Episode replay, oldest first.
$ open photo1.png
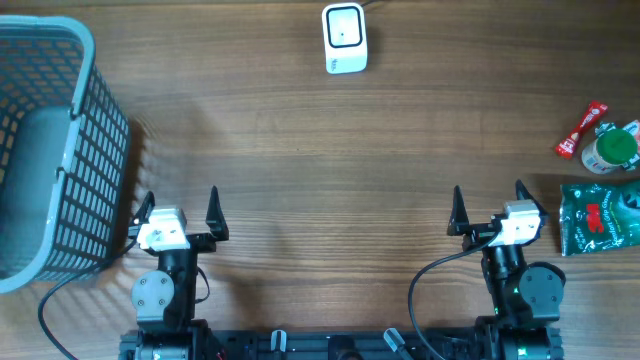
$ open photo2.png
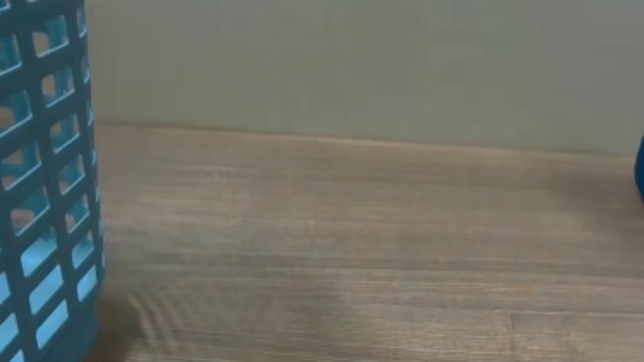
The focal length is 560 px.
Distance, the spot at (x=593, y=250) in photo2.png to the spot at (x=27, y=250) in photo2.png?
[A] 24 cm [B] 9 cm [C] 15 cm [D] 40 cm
D
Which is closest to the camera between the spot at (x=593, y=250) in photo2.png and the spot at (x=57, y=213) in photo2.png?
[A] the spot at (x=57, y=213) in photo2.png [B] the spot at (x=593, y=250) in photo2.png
A
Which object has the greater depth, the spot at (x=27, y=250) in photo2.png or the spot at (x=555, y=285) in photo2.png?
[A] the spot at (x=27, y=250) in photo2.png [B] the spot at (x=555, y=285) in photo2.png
B
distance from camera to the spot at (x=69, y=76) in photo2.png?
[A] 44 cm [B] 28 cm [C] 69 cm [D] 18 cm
B
